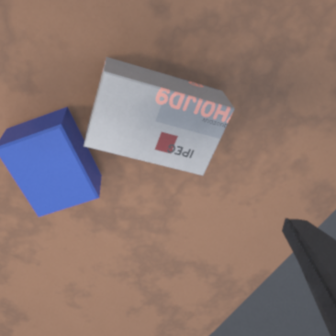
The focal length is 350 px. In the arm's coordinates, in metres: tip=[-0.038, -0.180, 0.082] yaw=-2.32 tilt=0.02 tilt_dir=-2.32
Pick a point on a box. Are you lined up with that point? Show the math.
Box: pixel (157, 118)
Where the gripper would land: (128, 117)
Offset right in the image ~ 0.016 m
Offset up in the image ~ 0.000 m
Image right, in the arm's axes = (cos(yaw), sin(yaw)) = (cos(-2.32), sin(-2.32)) = (-0.681, -0.732)
Image up, in the arm's axes = (-sin(yaw), cos(yaw)) = (0.732, -0.681)
Move = offset right * image right + offset up * image up = 0.016 * (-0.681, -0.732) + 0.000 * (0.732, -0.681) = (-0.011, -0.012) m
New position = tip + move = (-0.038, -0.180) + (-0.011, -0.012) = (-0.049, -0.192) m
Length of the move = sqrt((-0.011)**2 + (-0.012)**2) = 0.016 m
Lined up (within 0.02 m)? 0.016 < 0.02, so yes
